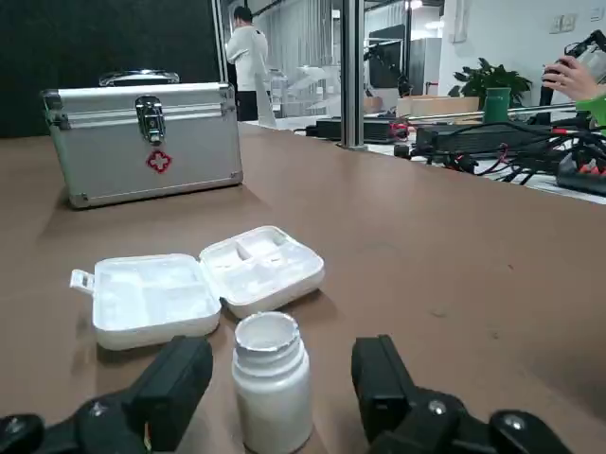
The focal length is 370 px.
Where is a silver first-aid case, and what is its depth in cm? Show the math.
Location: (142, 142)
Edges: (56, 149), (236, 121)
Span in pixels = √((236 − 56)² + (149 − 121)²) = 182 px
Real span ≈ 24.3 cm
Distance from the camera = focal length × real span ÷ span in pixels = 370 × 24.3 ÷ 182 = 49.4 cm
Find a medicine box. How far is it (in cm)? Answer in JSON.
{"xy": [204, 285], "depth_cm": 26.9}
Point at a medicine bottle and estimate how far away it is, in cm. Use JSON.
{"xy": [272, 354], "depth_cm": 13.9}
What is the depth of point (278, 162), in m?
0.771
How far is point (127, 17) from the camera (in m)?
1.558
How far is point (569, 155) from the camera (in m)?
0.541
